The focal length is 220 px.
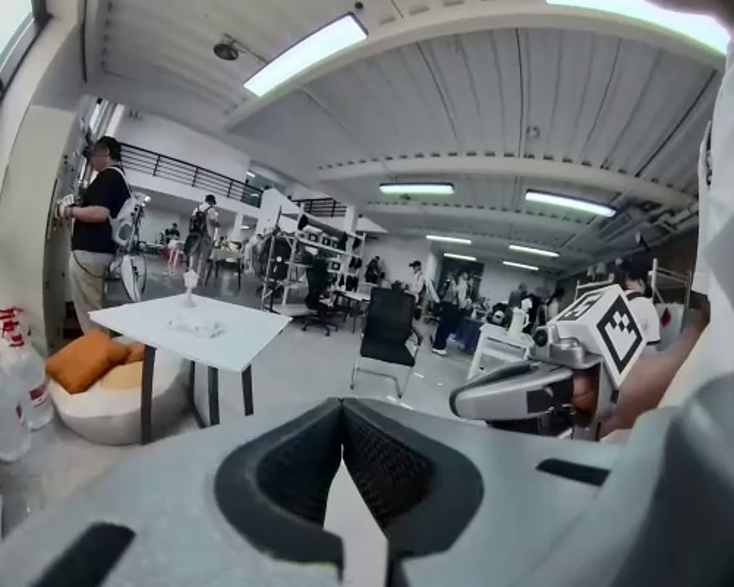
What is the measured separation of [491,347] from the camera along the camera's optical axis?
223.1cm

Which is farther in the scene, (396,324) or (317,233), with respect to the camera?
(317,233)

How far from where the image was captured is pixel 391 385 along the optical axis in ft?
7.624

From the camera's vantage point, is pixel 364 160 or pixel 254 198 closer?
pixel 364 160

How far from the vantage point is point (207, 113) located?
1.948 metres

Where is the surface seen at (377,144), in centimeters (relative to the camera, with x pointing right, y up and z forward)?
(18.9, 209.5, 277.2)

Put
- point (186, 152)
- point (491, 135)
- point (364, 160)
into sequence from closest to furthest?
point (491, 135), point (364, 160), point (186, 152)

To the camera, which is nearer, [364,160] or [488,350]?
[488,350]

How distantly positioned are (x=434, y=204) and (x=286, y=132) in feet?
11.056

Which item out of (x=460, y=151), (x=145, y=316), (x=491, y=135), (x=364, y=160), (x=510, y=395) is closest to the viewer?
(x=510, y=395)

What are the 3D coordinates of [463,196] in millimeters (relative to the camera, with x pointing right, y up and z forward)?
(1886, 1837, 3954)

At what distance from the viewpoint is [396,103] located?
190.1 centimetres

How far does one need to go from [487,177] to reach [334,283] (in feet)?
10.781

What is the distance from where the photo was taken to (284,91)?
1609 mm

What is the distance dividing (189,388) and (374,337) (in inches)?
67.42

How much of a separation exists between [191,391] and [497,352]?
8.838ft

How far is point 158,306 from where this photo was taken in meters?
0.791

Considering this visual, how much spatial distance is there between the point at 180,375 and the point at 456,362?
12.125 feet

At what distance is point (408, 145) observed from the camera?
8.782ft

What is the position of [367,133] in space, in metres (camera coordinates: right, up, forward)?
(0.048, 2.101, 2.547)

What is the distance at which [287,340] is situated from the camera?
112.29 inches

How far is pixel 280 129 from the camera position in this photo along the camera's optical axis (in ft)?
8.437

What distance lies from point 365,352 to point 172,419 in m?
1.520
